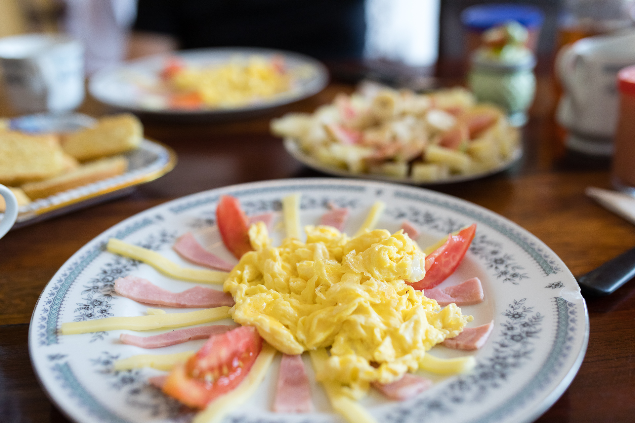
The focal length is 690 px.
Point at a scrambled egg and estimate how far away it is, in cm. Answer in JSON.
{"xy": [341, 302], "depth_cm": 34.4}
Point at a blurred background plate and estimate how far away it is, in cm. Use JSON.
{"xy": [147, 75], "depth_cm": 77.0}
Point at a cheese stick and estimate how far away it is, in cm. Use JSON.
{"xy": [147, 321], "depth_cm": 35.6}
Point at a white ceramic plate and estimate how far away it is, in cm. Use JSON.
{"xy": [342, 172], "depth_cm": 51.1}
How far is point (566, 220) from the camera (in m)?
0.466
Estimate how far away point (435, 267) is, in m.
0.383
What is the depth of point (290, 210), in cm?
45.0
